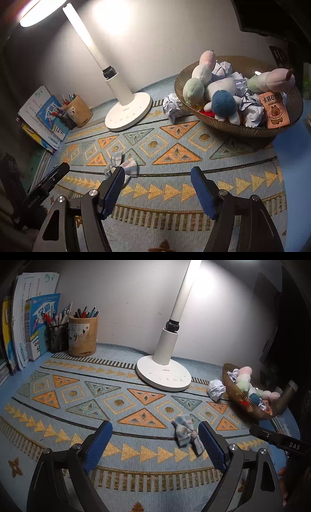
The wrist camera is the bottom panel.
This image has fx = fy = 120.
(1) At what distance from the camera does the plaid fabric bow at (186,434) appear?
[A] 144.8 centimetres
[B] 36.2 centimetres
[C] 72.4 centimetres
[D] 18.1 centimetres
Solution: [D] 18.1 centimetres
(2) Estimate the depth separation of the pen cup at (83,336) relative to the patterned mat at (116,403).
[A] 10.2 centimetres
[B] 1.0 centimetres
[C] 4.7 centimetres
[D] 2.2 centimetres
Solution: [C] 4.7 centimetres
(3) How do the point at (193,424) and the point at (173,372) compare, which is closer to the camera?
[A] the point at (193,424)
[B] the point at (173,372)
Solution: [A] the point at (193,424)
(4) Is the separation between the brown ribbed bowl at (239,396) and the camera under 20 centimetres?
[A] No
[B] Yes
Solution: [A] No
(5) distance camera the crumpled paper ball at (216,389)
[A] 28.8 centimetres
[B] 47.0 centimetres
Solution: [A] 28.8 centimetres
